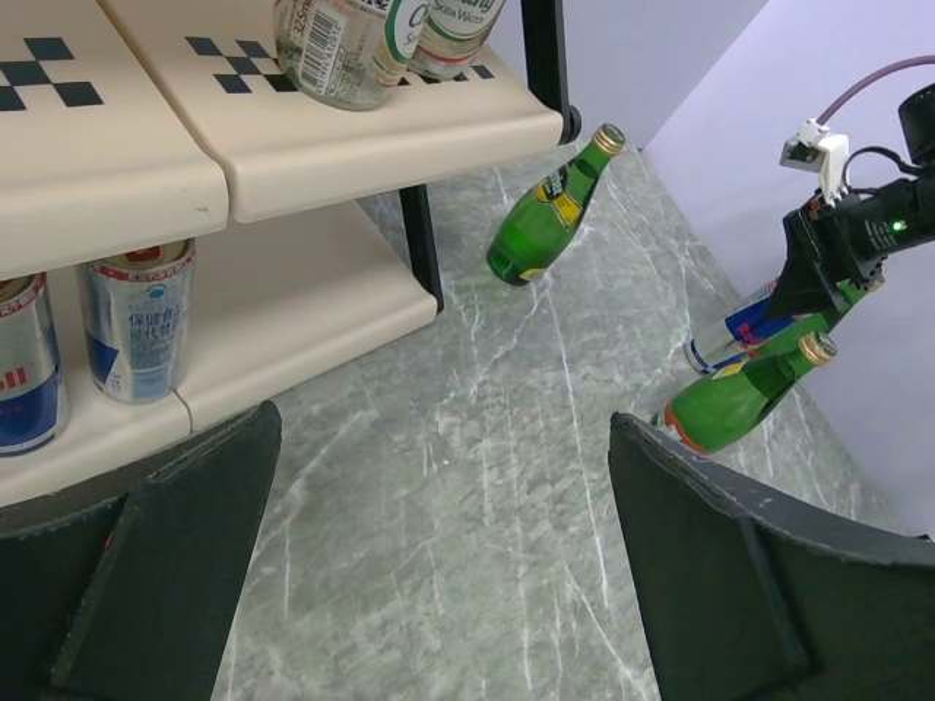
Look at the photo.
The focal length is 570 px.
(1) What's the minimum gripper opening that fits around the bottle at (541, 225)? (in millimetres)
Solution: I'd say 55 millimetres.
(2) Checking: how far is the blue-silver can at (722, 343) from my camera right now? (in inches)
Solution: Roughly 26 inches.
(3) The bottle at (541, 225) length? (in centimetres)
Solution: Probably 19 centimetres.
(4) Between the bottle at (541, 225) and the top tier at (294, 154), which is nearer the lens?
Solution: It's the top tier.
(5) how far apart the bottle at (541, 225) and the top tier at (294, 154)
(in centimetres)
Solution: They're about 35 centimetres apart.
